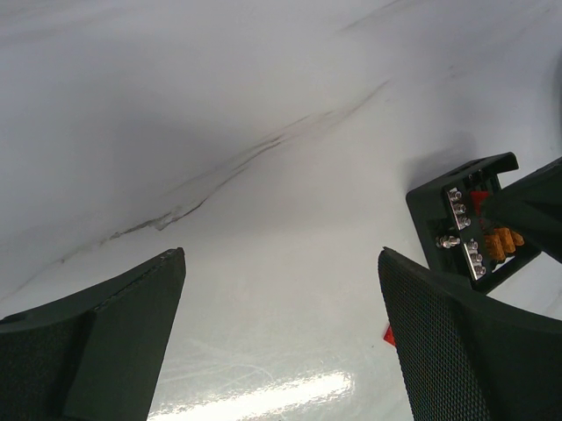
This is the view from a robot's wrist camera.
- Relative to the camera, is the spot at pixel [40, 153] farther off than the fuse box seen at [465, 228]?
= No
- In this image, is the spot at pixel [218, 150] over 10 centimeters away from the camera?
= Yes
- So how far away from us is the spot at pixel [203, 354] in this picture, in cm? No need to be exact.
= 20
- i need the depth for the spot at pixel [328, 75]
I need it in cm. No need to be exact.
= 24
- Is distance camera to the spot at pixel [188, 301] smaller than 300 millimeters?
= Yes
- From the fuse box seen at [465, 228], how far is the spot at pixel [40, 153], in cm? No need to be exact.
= 27
